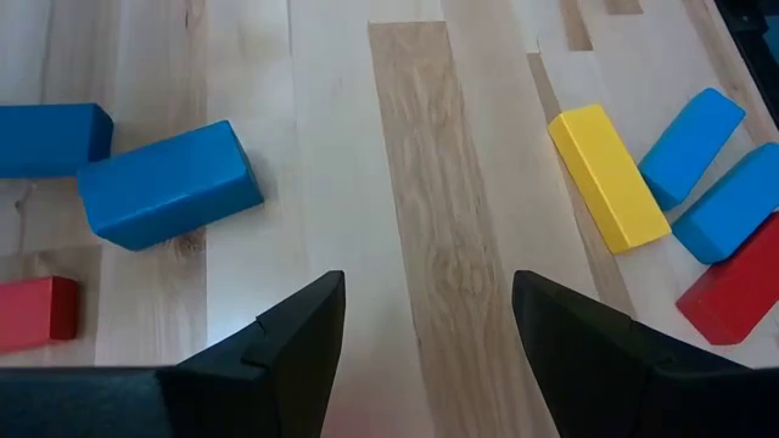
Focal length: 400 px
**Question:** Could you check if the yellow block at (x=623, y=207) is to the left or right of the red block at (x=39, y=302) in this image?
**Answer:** right

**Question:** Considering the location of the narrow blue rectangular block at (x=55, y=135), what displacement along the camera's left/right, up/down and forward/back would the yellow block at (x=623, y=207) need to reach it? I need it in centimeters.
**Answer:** 25.5 centimeters to the left, 3.0 centimeters up and 1.6 centimeters back

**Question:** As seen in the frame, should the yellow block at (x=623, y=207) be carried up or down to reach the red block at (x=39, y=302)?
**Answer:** down

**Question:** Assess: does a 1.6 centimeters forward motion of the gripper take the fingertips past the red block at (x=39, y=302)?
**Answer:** no

